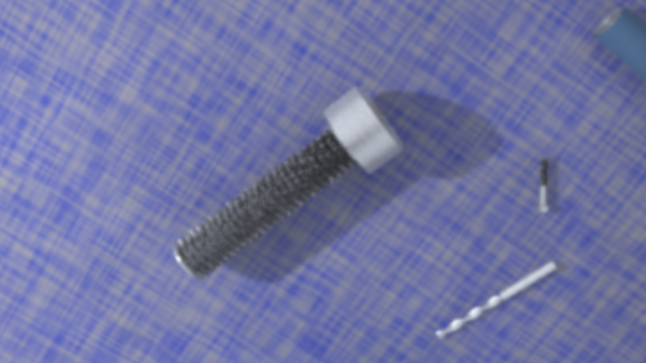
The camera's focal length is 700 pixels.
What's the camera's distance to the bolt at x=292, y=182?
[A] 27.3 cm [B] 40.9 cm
[A] 27.3 cm
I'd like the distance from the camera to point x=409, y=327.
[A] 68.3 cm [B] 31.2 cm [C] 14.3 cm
[B] 31.2 cm
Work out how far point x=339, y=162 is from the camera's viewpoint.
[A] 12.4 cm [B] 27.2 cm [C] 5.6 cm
[B] 27.2 cm
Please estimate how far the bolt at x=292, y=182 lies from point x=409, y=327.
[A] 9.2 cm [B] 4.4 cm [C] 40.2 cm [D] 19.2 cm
[A] 9.2 cm
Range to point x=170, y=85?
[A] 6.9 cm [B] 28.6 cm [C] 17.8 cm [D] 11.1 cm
[B] 28.6 cm
